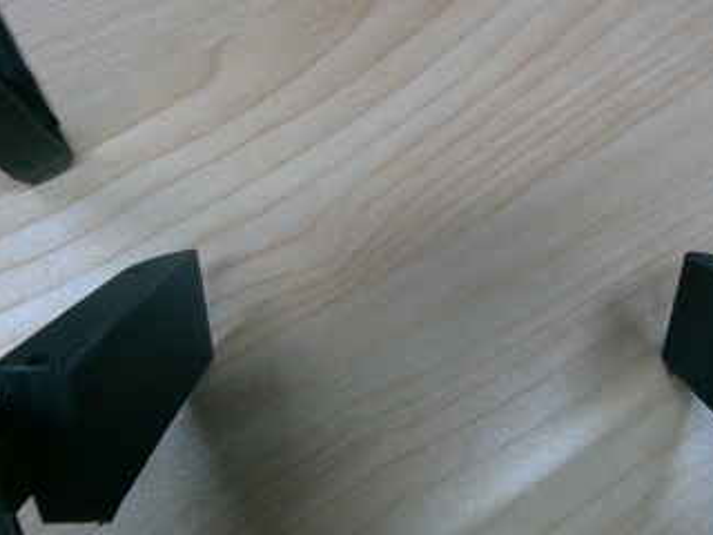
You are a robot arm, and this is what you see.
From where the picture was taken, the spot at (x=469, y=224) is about 0.128 m away.
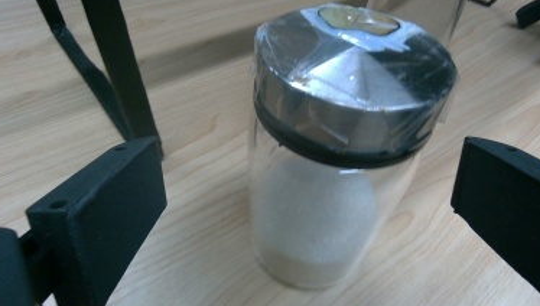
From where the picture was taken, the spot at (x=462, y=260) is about 0.214 m away.
